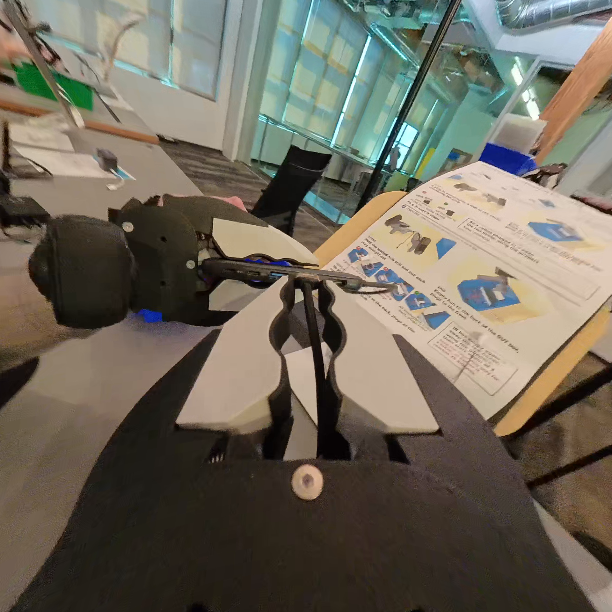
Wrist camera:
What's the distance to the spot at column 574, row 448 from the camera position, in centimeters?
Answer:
171.8 centimeters
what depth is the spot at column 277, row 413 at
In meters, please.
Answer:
0.073 meters
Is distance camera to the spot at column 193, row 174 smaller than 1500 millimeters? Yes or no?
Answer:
no
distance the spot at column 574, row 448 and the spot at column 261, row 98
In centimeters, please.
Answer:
577.3 centimeters
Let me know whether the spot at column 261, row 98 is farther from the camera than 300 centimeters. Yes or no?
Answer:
yes
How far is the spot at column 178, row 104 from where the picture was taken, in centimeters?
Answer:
405.2 centimeters
